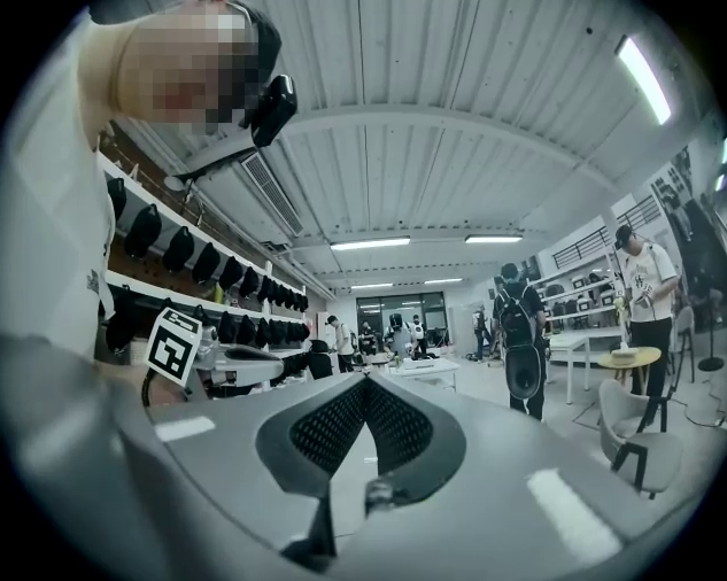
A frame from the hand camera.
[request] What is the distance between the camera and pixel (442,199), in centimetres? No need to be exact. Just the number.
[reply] 201
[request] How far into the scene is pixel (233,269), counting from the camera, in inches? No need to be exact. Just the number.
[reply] 42
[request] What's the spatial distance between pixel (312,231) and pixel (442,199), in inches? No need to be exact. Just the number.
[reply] 79
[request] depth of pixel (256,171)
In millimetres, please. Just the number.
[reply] 1191
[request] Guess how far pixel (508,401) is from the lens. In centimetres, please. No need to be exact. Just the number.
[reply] 169
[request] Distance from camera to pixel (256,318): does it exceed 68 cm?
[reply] Yes
